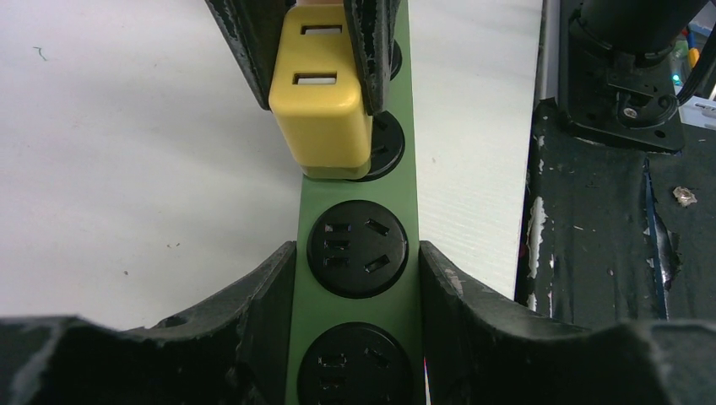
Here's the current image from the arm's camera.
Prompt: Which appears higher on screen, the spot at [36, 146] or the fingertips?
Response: the spot at [36, 146]

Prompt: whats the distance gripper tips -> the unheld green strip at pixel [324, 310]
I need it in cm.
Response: 3.2

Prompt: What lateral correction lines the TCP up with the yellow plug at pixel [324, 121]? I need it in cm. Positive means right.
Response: -0.9

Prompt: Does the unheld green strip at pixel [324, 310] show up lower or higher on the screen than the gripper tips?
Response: lower

